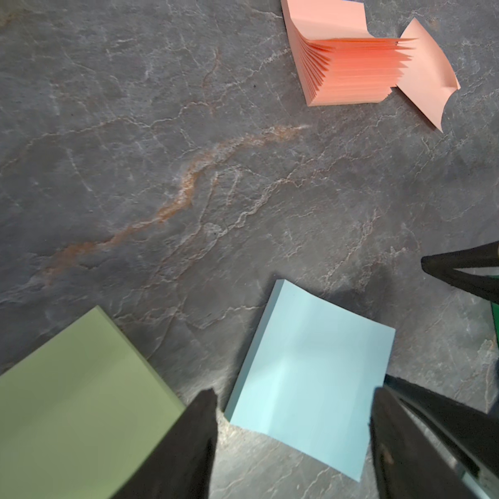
Question: If a cursor that belongs on the green page at 55,433 sat on the thick light blue paper block at 313,369 instead, which way would it be off, right or left?
1: left 2: right
Answer: 2

Question: Suppose the robot is aiming for the green page at 55,433 but is positioned above the thick light blue paper block at 313,369 by mistake. To fix this, should it move left or right?
1: left 2: right
Answer: 1

